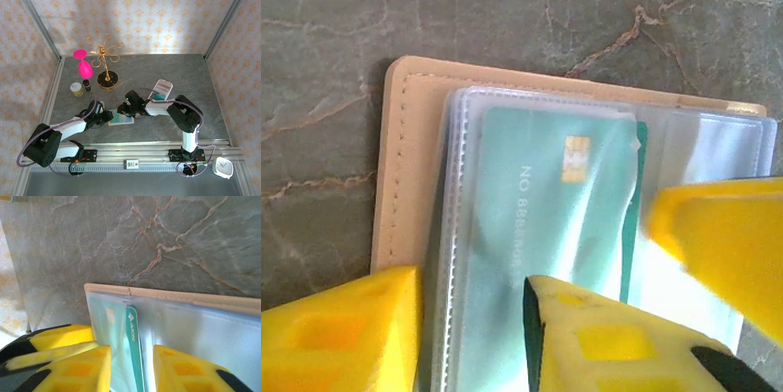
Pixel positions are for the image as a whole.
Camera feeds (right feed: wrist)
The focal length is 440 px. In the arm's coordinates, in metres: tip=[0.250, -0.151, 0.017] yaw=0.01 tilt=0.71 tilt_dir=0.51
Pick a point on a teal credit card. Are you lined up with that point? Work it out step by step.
Teal credit card: at (560, 193)
Spot straight below the gripper: (470, 299)
Offset right in the image ≈ 0.024 m
Offset up in the image ≈ 0.021 m
Image right, in the arm's axes = (cos(yaw), sin(yaw)) = (cos(0.01), sin(0.01)) = (1.000, 0.010)
Image up, in the arm's axes = (-sin(yaw), cos(yaw)) = (-0.010, 1.000)
Move = offset right × image right + offset up × image up = 0.024 × (1.000, 0.010) + 0.021 × (-0.010, 1.000) = (0.024, 0.021) m
New position = tip + move = (0.250, -0.151) + (0.024, 0.021) = (0.274, -0.130) m
Length of the move = √(0.024² + 0.021²) = 0.032 m
Lined up (within 0.02 m)? 0.032 ≥ 0.02, so no
